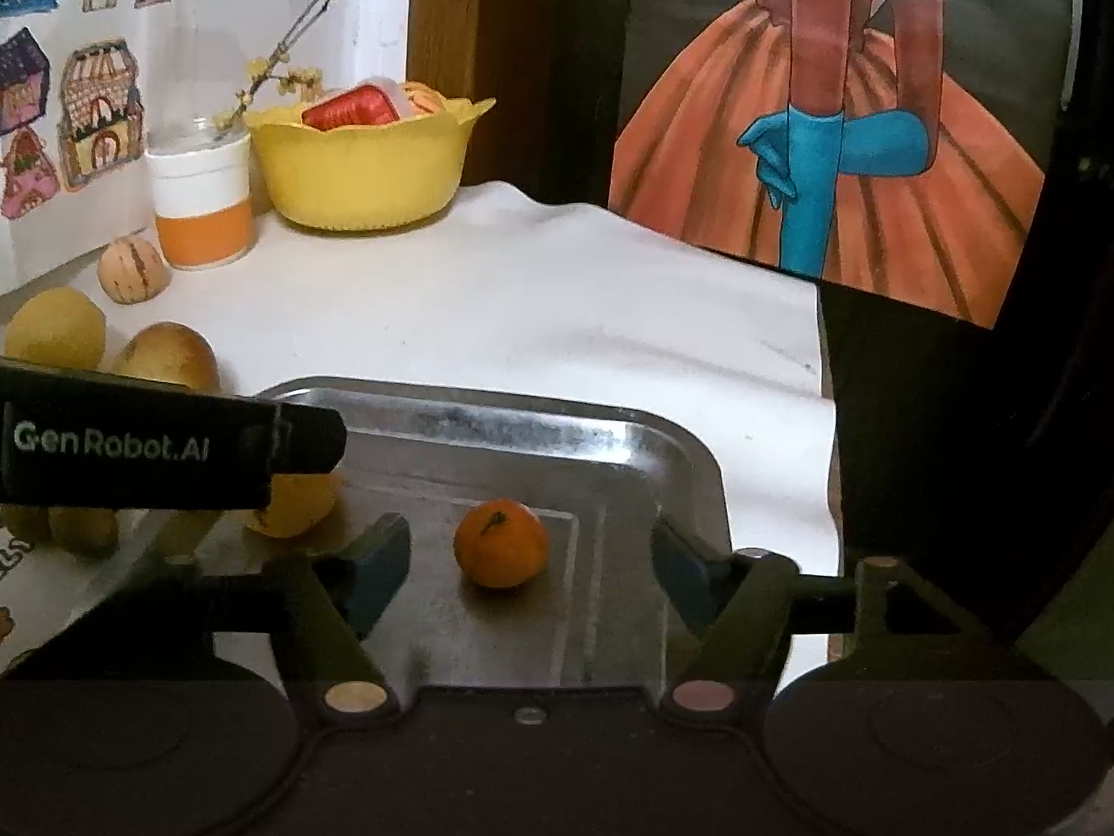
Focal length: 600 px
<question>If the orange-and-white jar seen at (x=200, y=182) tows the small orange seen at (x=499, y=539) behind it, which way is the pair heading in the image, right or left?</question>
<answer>Left</answer>
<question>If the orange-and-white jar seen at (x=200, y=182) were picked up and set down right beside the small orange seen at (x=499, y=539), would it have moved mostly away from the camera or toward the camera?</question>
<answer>Toward the camera</answer>
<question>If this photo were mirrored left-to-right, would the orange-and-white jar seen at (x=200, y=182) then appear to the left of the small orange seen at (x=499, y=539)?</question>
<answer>No</answer>
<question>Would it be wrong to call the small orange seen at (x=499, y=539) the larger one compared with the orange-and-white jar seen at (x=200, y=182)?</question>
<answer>Yes</answer>
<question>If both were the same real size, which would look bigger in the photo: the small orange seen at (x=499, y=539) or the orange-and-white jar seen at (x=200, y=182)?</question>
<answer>The small orange</answer>
